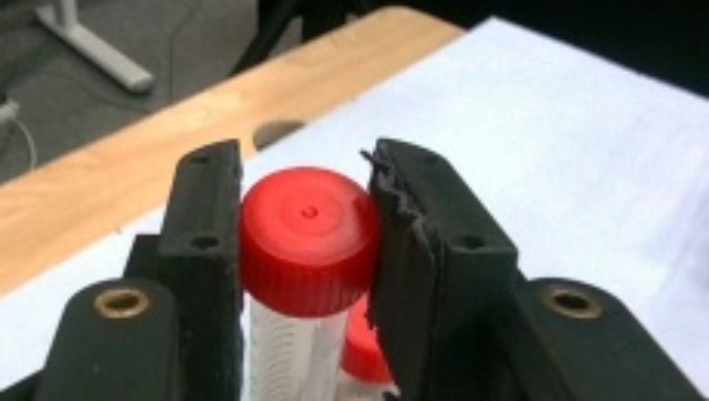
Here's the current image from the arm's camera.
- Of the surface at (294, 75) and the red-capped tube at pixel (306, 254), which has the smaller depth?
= red-capped tube at pixel (306, 254)
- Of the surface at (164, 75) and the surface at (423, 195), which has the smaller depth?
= surface at (423, 195)
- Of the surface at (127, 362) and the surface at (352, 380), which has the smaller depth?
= surface at (127, 362)
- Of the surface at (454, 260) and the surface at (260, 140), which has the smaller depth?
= surface at (454, 260)
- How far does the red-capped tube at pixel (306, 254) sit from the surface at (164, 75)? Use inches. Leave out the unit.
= 64.6
